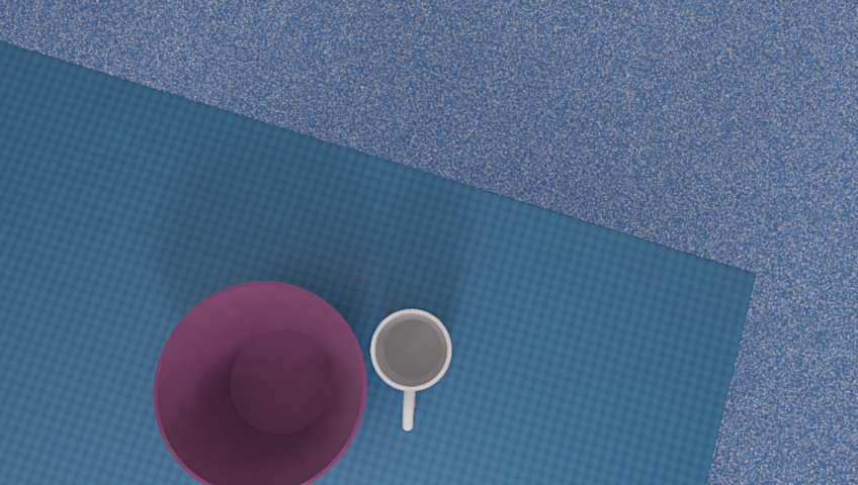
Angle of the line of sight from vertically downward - 9 deg
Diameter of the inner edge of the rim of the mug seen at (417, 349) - 70 millimetres
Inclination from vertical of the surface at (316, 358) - 90 deg
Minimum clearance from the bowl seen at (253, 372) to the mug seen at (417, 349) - 9 millimetres
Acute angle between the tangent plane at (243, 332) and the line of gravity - 26 deg
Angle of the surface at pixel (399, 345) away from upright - 90 deg
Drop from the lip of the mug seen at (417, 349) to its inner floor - 83 millimetres
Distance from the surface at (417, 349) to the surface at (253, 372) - 179 millimetres
